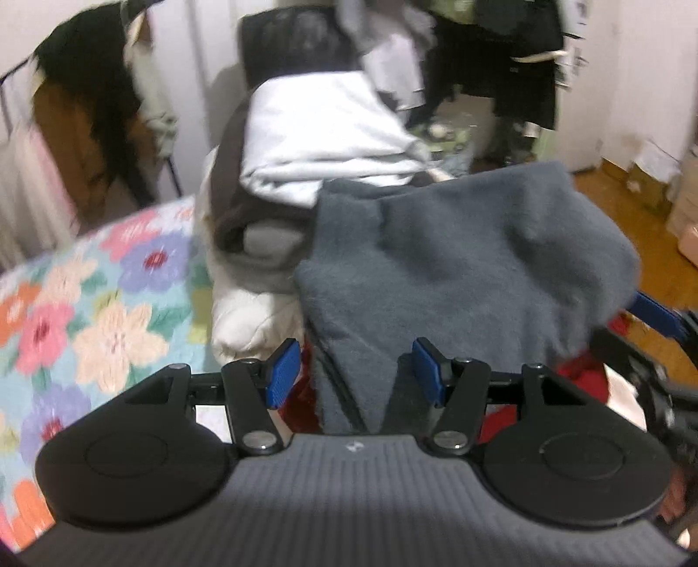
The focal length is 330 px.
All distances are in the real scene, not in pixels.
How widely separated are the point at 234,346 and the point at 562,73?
1.75 metres

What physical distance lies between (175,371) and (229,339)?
22.5cm

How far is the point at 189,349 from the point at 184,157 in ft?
3.39

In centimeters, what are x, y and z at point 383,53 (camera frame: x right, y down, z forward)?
(9.6, -69.0, 86.7)

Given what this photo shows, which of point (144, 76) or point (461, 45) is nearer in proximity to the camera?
point (144, 76)

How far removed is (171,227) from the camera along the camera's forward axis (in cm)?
58.3

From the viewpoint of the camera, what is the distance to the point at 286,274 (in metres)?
0.31

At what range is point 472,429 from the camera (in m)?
0.06

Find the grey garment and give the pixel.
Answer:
(463, 262)

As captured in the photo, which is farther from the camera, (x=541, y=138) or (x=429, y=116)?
(x=541, y=138)

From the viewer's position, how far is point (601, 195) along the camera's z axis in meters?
1.95

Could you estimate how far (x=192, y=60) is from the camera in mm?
900

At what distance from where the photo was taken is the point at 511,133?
1498 millimetres

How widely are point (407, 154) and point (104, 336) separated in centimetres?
48.5

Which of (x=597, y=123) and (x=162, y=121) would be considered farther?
(x=597, y=123)

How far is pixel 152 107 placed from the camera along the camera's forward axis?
0.70 meters

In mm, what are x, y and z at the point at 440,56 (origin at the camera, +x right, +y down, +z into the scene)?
(317, -775, 961)

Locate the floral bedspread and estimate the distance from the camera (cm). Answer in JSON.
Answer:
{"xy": [105, 305], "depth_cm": 42.2}

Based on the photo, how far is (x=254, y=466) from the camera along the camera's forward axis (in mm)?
53
